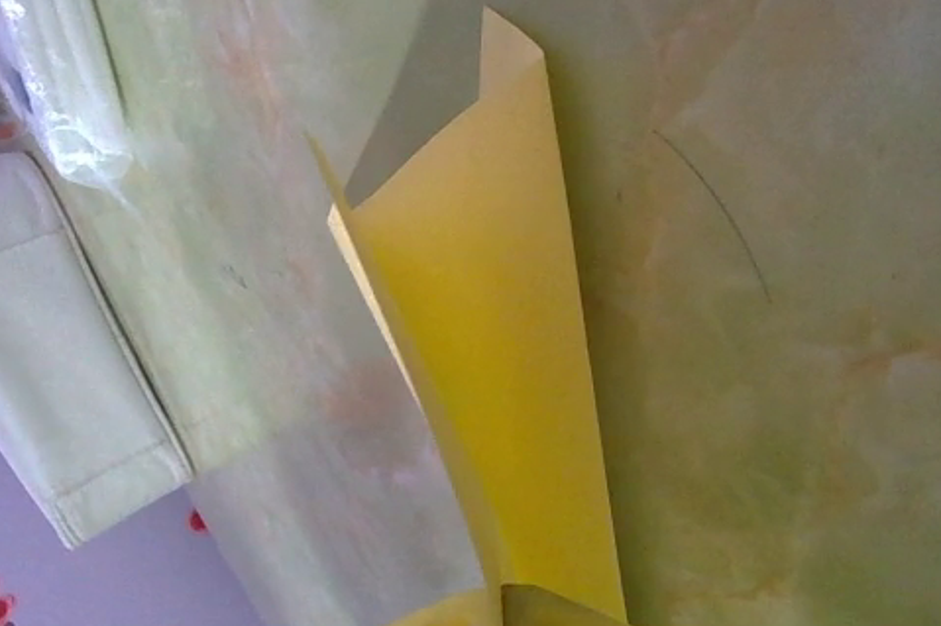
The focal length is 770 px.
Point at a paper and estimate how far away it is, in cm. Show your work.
Position in the image: (458, 252)
Endpoints: (389, 339), (581, 310)
Apparent size = √((581 − 389)² + (339 − 310)²) = 194 px
Physical size ≈ 2.6 cm
Distance = focal length × physical size ÷ apparent size = 770 × 2.6 ÷ 194 = 10.3 cm
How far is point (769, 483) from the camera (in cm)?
9.2
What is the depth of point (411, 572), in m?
0.229
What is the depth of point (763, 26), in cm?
6.7
